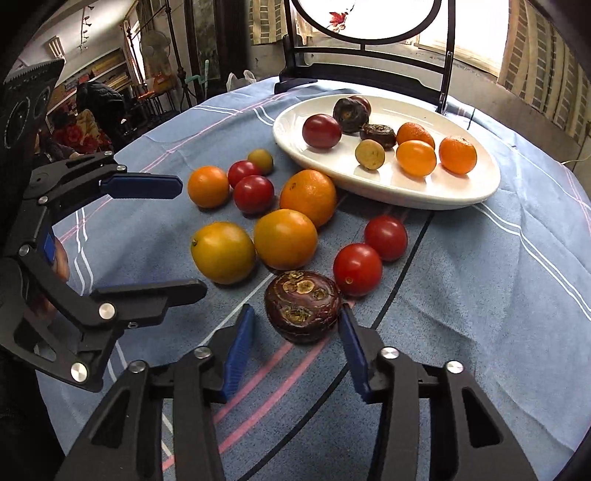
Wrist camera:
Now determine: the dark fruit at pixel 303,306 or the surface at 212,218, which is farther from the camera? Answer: the surface at 212,218
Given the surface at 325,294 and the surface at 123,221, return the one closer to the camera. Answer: the surface at 325,294
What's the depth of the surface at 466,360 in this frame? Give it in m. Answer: 0.090 m
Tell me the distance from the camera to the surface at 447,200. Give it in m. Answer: 0.127 m
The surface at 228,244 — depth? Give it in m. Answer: 0.121 m
